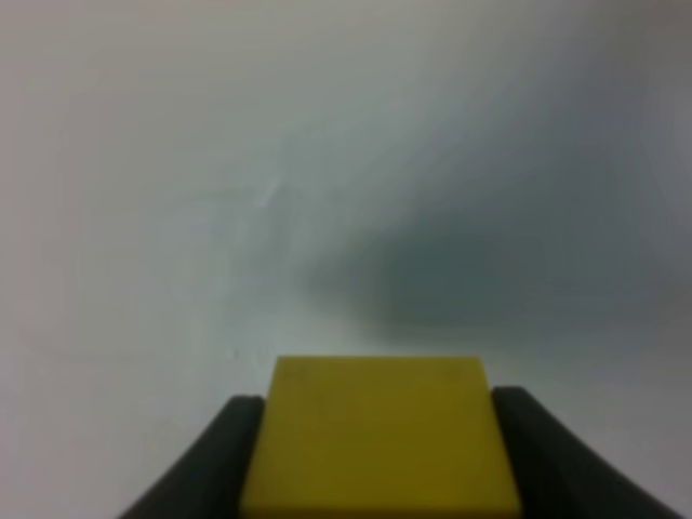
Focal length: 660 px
How far is pixel [410, 231] from me, looking through this camera?
A: 40 centimetres
B: 159 centimetres
C: 80 centimetres
D: 20 centimetres
D: 20 centimetres
I want to know how far pixel [410, 231] is from pixel [639, 181].
A: 4 centimetres
B: 7 centimetres
B: 7 centimetres
Tell me how far into the scene pixel [664, 38] sits, measured from the camera.
A: 19 centimetres
B: 9 centimetres
A: 19 centimetres
Camera distance of pixel [248, 56]?
A: 20 centimetres
B: 38 centimetres
A: 20 centimetres
